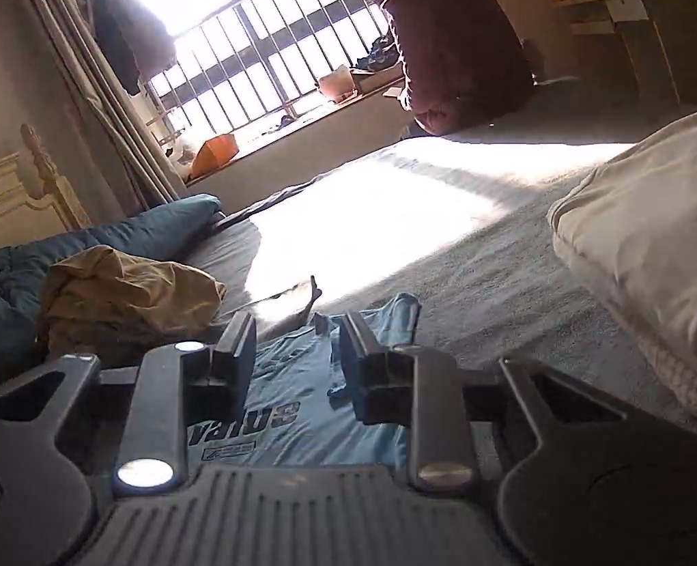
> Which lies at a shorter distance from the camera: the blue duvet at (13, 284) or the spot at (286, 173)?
blue duvet at (13, 284)
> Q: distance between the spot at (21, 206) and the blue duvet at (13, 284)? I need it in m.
0.86
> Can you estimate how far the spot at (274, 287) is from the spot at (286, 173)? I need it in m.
1.64
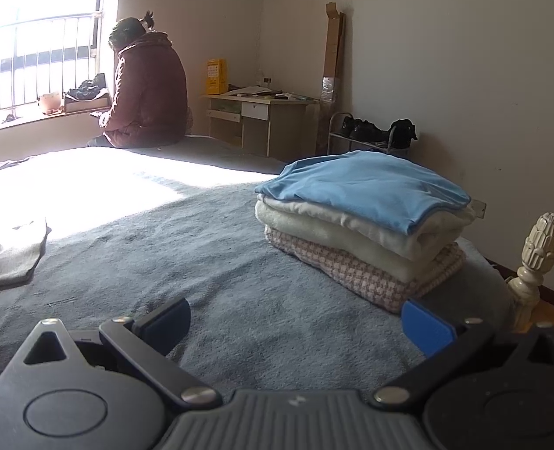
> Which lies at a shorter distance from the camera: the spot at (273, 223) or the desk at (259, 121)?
spot at (273, 223)
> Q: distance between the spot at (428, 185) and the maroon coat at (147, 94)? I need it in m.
1.30
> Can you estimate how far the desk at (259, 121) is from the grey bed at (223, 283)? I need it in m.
1.71
